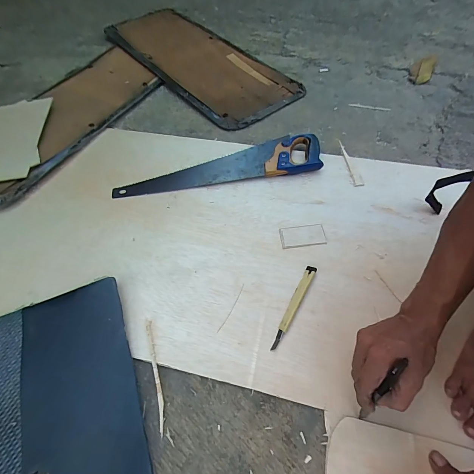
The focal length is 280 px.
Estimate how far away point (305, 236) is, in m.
0.55
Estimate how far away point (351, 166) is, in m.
0.65
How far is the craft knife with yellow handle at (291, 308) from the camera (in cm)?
48.3
